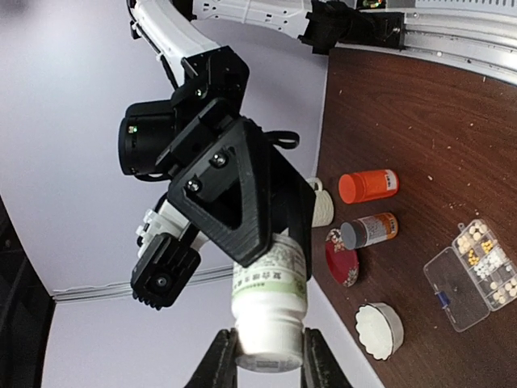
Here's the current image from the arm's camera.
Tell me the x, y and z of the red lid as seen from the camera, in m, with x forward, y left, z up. [0.689, -0.201, -0.146]
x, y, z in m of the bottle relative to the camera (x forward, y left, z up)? [0.091, -0.002, -0.034]
